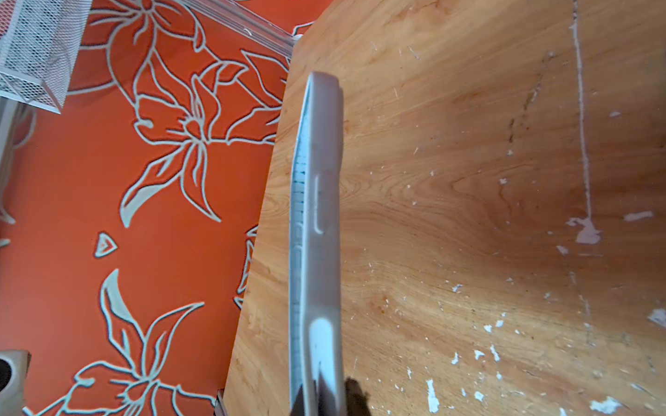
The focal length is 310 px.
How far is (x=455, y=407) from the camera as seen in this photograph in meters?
0.203

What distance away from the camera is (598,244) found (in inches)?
6.28

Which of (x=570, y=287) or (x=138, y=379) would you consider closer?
(x=570, y=287)

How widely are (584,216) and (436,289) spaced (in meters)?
0.104

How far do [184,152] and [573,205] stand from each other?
0.637m

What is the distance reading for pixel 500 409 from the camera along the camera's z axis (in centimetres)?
18.0

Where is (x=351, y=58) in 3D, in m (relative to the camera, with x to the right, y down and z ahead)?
(0.026, -0.196, 0.444)

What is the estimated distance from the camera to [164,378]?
23.62 inches

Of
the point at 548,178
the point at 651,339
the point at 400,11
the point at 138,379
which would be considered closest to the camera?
the point at 651,339

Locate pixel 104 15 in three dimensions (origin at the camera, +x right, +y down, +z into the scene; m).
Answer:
(-0.412, -0.325, 0.568)

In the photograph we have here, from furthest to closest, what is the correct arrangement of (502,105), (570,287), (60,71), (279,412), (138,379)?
1. (138,379)
2. (60,71)
3. (279,412)
4. (502,105)
5. (570,287)

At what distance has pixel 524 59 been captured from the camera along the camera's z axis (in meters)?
0.219

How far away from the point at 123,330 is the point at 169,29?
54.8 centimetres

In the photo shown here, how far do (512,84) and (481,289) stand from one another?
5.29 inches

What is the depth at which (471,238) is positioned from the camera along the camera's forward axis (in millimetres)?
222

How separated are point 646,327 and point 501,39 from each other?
195mm

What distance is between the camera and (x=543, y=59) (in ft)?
0.680

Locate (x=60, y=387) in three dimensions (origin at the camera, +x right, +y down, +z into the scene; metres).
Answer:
(-0.466, 0.289, 0.520)

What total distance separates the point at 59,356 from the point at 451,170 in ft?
2.220

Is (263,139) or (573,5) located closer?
(573,5)

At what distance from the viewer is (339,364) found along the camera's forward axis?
0.075 m

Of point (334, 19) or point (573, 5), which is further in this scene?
point (334, 19)

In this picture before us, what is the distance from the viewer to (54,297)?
520mm
